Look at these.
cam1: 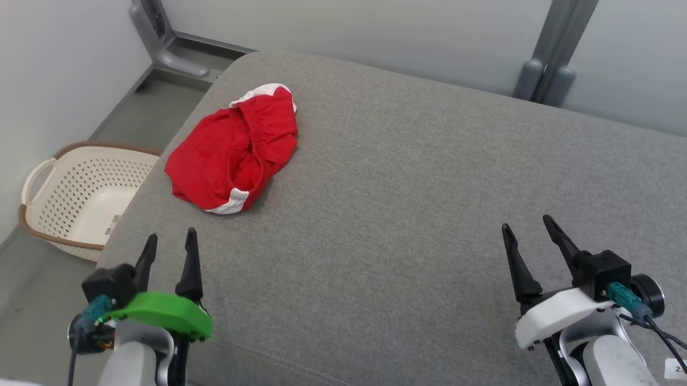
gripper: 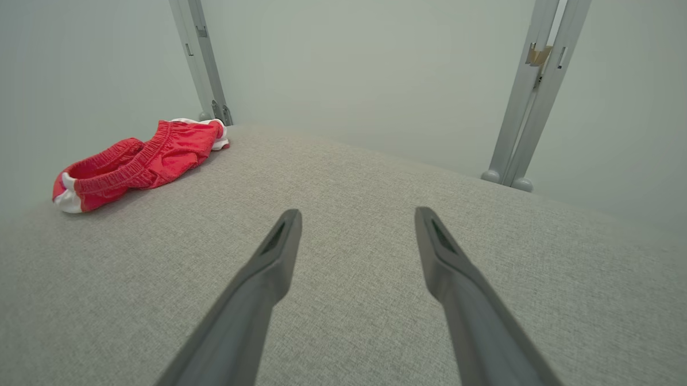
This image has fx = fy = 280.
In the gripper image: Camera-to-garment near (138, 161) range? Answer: 0.361 meters.
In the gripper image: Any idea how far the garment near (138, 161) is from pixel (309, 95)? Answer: 0.568 meters.
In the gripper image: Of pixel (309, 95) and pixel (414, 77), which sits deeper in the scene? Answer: Pixel (309, 95).
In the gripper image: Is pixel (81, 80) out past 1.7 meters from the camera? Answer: No.
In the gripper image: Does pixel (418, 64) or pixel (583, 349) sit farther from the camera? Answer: Pixel (418, 64).
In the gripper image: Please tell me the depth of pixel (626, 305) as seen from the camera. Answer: 0.205 meters.
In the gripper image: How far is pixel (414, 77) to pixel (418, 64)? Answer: 0.027 meters.
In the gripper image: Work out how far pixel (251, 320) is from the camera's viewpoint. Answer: 0.068 meters.
